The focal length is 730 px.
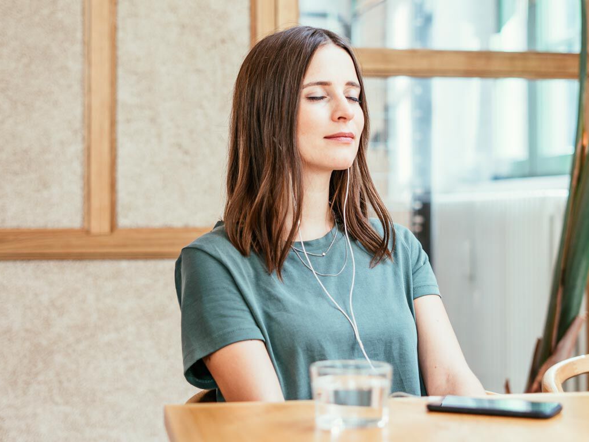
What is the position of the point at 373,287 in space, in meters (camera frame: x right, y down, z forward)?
(0.15, 0.13, 1.39)

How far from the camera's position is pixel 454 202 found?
2674mm

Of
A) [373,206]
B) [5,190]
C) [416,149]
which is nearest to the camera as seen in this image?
[373,206]

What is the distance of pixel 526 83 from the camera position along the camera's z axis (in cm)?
273

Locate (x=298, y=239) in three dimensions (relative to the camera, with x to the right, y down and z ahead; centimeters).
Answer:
(1, 4, 143)

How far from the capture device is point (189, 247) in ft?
4.43

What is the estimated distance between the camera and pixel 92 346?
230 cm

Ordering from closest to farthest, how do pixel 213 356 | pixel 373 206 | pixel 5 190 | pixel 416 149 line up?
pixel 213 356
pixel 373 206
pixel 5 190
pixel 416 149

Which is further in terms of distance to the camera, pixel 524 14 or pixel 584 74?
pixel 524 14

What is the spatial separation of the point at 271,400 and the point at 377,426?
0.42 meters

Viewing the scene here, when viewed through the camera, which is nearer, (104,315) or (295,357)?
(295,357)

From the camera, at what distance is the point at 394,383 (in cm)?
134

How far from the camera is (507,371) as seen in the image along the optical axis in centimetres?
274

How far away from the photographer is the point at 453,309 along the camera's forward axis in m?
2.69

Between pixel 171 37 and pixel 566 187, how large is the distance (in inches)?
60.8

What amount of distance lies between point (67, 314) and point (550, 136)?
1.86 metres

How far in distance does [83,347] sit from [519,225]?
1.62m

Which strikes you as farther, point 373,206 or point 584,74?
point 584,74

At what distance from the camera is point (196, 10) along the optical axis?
2396 millimetres

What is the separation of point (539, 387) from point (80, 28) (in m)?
1.84

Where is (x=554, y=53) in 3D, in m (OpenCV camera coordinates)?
(0.96, -0.62, 2.71)

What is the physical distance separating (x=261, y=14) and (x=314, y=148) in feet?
3.89

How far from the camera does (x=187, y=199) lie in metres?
2.38
